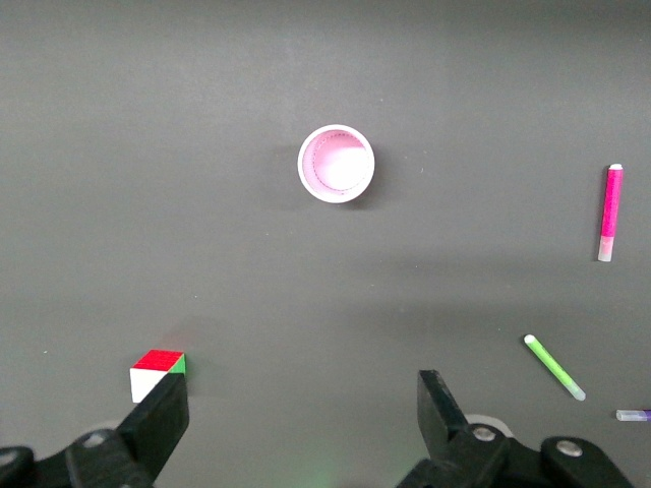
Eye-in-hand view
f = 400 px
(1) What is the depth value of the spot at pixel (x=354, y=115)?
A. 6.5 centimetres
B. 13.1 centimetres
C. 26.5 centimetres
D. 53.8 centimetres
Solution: D.
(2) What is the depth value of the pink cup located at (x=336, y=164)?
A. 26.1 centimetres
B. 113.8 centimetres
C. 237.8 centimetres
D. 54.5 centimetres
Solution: D.
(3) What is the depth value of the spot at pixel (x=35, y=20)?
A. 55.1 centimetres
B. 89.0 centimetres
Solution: A.
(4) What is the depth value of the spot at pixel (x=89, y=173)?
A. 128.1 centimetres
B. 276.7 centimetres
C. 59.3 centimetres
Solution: C.
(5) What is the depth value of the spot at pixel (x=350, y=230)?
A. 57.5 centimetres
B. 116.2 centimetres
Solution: A.
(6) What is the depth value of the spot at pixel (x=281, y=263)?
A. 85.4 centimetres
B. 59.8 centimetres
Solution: B.
